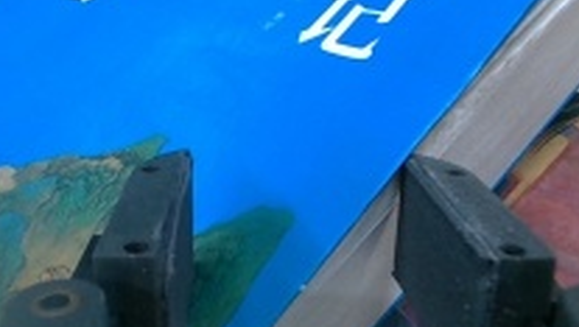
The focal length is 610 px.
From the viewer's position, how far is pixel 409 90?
10.5 centimetres

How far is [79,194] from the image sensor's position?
0.364 ft

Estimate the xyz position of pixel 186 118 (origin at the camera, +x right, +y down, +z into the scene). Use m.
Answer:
(-0.021, -0.009, 0.120)

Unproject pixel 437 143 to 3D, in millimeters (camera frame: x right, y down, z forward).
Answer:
(24, -3, 102)

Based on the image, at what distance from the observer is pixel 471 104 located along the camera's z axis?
104mm

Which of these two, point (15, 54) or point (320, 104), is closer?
point (320, 104)

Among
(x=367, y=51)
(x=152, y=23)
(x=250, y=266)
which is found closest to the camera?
(x=250, y=266)

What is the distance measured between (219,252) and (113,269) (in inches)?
1.07

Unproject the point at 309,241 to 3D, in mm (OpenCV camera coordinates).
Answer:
(3, 12, 91)

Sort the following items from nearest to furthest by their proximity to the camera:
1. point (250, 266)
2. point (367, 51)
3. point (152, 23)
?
point (250, 266) → point (367, 51) → point (152, 23)

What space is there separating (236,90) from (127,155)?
25 millimetres

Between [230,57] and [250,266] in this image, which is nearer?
[250,266]

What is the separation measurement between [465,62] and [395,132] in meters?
0.02

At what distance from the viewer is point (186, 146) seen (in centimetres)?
11.2

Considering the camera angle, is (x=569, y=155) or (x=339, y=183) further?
(x=569, y=155)

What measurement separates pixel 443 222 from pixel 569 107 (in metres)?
0.11

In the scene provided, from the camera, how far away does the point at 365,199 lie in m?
0.09

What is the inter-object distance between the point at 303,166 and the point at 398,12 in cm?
5.2

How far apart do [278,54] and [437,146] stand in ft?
0.14

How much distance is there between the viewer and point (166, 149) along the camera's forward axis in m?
0.11

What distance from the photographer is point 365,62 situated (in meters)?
0.12

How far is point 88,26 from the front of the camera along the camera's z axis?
0.17 meters

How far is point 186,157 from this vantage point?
93 millimetres
